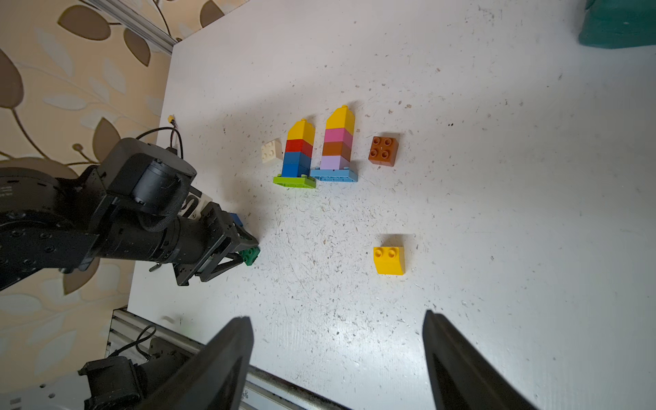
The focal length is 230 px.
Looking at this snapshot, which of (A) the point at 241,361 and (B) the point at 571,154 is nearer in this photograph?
(A) the point at 241,361

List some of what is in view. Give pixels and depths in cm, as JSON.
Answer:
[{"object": "white brick", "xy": [271, 152], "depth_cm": 40.1}]

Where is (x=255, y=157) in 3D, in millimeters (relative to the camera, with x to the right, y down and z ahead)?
(-150, -79, 447)

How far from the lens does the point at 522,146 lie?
0.255 metres

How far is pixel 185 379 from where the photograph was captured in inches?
2.58

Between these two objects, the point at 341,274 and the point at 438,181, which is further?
the point at 341,274

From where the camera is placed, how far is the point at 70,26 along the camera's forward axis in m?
0.530

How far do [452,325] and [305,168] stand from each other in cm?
31.6

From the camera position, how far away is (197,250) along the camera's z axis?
307mm

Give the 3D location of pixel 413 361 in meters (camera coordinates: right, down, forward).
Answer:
(0.095, 0.177, 0.270)

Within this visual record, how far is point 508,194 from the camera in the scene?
0.833 ft

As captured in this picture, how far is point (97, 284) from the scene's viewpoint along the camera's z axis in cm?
56.7

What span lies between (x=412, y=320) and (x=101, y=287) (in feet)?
2.423

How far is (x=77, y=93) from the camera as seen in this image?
546 millimetres

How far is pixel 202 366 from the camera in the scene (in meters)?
0.070

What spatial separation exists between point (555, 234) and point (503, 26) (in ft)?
0.786

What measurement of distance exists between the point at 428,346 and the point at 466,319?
0.691 ft

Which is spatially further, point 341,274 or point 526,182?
point 341,274
